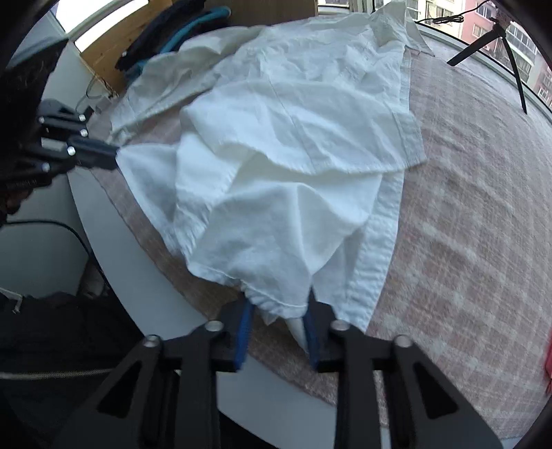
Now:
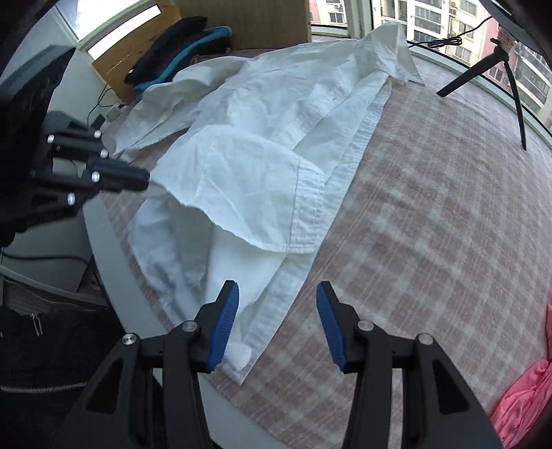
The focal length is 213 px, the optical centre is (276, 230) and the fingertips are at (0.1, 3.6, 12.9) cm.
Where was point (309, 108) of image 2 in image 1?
[351, 64]
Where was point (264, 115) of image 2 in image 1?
[299, 72]
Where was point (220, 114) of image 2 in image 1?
[251, 71]
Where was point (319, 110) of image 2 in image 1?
[361, 66]
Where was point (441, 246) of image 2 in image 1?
[494, 184]
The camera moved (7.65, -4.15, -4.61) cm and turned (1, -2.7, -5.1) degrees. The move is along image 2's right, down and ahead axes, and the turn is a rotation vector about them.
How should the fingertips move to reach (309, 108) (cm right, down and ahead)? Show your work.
Match in image 1: (351, 64)
Lens distortion: too large to triangulate
Depth by eye ≈ 24.4 cm
Right of the camera ≈ 4.3 cm
Down from the camera ≈ -15.9 cm
From the fingertips = (right, down, depth) - fingertips = (4.3, -15.9, 24.4) - (0.1, 3.6, 12.9) = (4.2, -19.5, 11.5) cm
Would the fingertips close on that exact spot? no
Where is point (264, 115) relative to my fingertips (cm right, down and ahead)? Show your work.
Match in image 1: (299, 72)
Lens distortion: too large to triangulate
Depth by eye ≈ 26.7 cm
Right of the camera ≈ -1.7 cm
Down from the camera ≈ -16.1 cm
From the fingertips = (right, down, depth) - fingertips = (-1.7, -16.1, 26.7) - (0.1, 3.6, 12.9) = (-1.8, -19.7, 13.8) cm
Would the fingertips close on that exact spot? no
